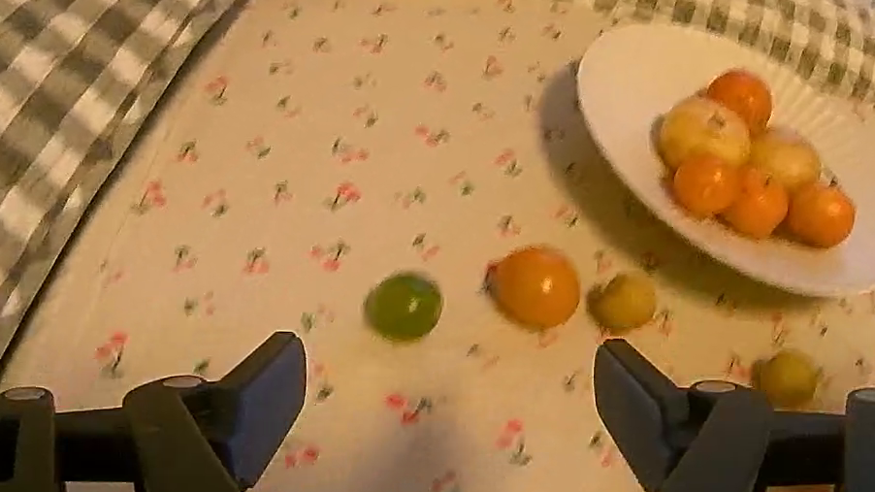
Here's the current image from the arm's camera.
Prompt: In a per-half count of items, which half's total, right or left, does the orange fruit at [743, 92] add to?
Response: Right.

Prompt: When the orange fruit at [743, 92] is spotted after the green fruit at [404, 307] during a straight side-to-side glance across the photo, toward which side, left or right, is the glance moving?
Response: Right.

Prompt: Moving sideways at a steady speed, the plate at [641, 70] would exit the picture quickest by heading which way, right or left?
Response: Right.

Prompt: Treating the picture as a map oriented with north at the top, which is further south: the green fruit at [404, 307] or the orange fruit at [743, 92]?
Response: The green fruit.

